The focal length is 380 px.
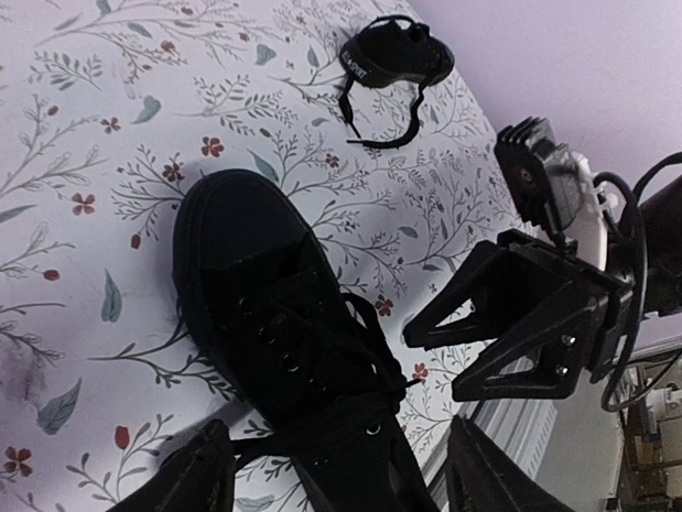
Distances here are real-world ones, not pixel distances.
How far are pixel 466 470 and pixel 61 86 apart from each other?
268 mm

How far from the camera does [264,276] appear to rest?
0.569 feet

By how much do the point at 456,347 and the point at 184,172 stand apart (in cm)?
26.7

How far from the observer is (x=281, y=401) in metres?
0.16

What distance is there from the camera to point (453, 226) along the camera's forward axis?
390 mm

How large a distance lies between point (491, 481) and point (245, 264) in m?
0.14

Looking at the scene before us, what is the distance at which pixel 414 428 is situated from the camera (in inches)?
10.30

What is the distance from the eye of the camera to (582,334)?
157 mm

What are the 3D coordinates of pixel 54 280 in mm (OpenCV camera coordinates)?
(-138, 12, 145)

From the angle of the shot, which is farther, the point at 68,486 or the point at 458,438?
the point at 68,486

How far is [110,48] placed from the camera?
0.20 metres

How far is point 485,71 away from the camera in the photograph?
60.7 cm

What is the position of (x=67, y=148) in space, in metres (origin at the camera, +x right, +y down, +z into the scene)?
(-0.152, -0.059, 0.165)

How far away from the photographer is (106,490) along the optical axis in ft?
0.42

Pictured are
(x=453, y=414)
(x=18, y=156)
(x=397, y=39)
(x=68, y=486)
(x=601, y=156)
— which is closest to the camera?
(x=68, y=486)

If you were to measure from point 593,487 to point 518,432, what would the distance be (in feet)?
1.18

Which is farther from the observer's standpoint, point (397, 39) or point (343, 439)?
point (397, 39)

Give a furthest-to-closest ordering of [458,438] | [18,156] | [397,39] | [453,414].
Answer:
[397,39], [453,414], [18,156], [458,438]

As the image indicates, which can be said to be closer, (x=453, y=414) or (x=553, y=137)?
(x=553, y=137)

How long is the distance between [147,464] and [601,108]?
746 mm

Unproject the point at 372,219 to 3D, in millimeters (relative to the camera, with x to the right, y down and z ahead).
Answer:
(26, -30, 308)

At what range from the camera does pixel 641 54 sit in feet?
1.39

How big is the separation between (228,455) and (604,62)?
0.72m
